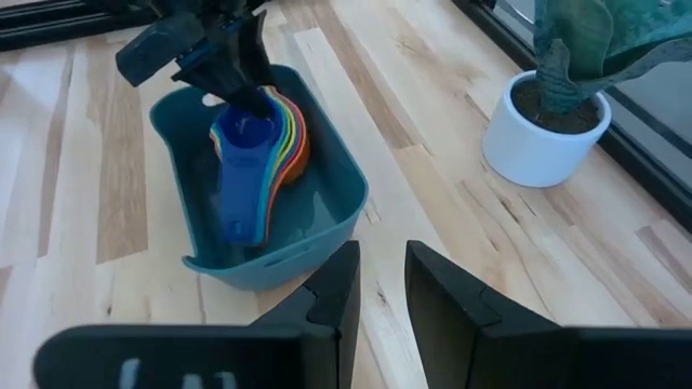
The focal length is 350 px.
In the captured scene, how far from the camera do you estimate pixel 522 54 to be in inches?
18.85

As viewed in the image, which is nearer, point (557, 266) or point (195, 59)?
point (195, 59)

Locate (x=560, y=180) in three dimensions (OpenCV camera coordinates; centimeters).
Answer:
(21.9, -1.7, 36.5)

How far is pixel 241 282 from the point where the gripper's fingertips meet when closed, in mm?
194

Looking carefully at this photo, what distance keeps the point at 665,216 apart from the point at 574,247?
4.34 inches

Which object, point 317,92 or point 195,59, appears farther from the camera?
point 317,92

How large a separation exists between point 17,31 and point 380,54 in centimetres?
52.9

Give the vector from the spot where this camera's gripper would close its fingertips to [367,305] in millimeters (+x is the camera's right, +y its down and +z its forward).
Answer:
(3, 74, 193)

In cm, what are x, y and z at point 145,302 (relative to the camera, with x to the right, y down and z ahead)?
(-17.9, 9.1, 30.3)

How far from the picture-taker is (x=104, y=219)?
351 mm

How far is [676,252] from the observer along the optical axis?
1.080 feet

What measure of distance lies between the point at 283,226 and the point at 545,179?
27.0 centimetres

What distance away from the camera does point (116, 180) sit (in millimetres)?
379

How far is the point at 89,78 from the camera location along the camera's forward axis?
478mm

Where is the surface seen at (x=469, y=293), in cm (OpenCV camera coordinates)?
(2.4, 1.9, 7.1)

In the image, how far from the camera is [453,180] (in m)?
0.38

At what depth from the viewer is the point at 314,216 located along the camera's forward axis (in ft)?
1.14

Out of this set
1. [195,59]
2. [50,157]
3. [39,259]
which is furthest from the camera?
[50,157]

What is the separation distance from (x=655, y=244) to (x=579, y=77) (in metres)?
0.19

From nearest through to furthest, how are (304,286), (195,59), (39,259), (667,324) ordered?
(304,286) → (195,59) → (667,324) → (39,259)

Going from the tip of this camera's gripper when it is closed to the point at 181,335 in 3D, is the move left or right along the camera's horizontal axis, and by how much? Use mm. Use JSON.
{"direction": "left", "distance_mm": 27}

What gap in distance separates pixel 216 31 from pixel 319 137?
12.5 cm

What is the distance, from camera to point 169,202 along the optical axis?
0.36 m

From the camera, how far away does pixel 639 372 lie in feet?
0.11

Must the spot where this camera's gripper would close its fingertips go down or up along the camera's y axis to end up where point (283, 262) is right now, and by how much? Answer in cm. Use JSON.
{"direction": "down", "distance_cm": 3.0}

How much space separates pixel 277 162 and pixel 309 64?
0.778 feet
